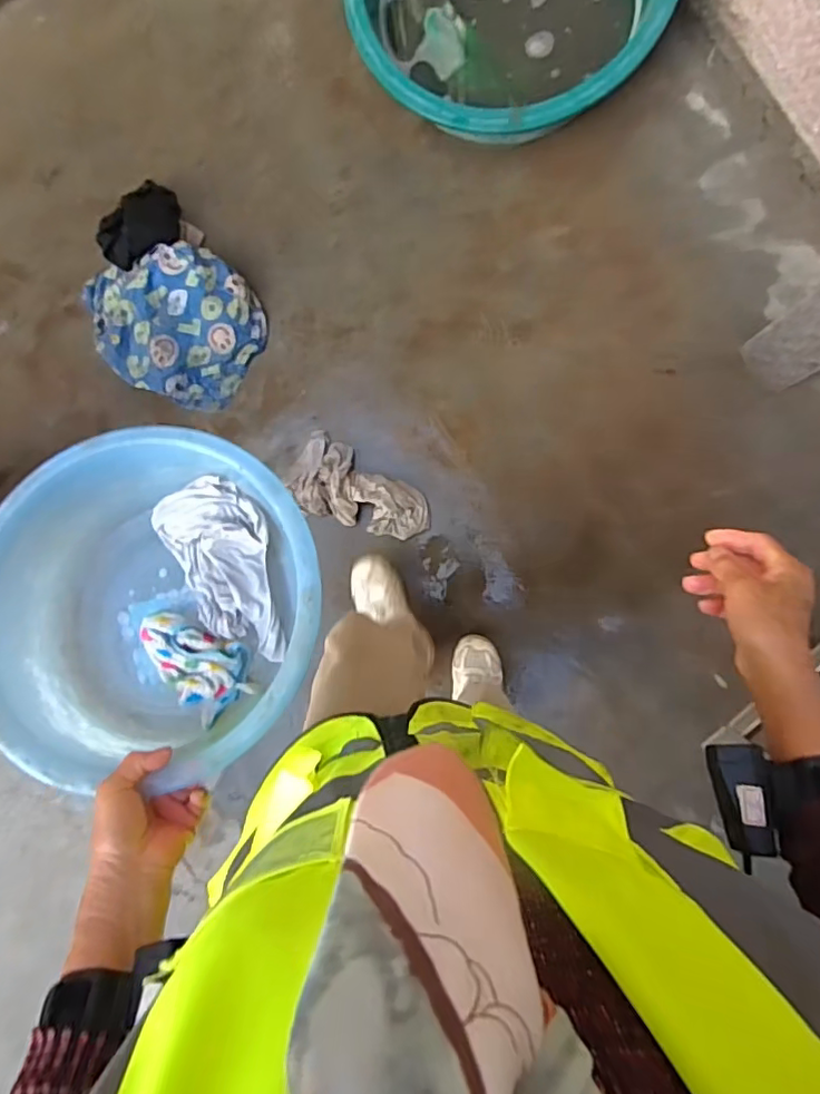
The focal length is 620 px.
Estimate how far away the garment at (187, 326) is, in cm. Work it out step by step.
Edges: (92, 326), (268, 326)
Actual size ≈ 36.6 cm
Size in pixels = 268 − 92 = 176 px
Depth = focal length × actual size / size in pixels = 620 × 36.6 / 176 = 128.9 cm
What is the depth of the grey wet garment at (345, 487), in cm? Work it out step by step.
Edges: (297, 456), (428, 530)
Actual size ≈ 30.4 cm
Size in pixels = √((428 − 297)² + (530 − 456)²) = 150 px
Depth = focal length × actual size / size in pixels = 620 × 30.4 / 150 = 125.7 cm
